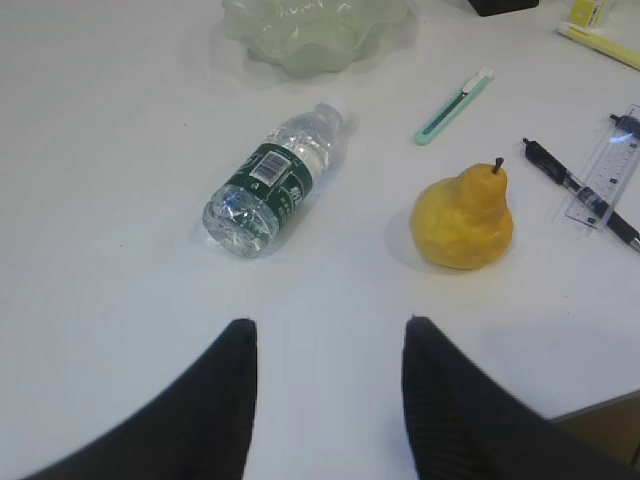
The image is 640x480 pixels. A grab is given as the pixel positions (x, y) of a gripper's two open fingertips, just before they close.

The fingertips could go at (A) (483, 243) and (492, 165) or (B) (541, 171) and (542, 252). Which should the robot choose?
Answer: A

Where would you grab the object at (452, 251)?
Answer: [[407, 203], [531, 197]]

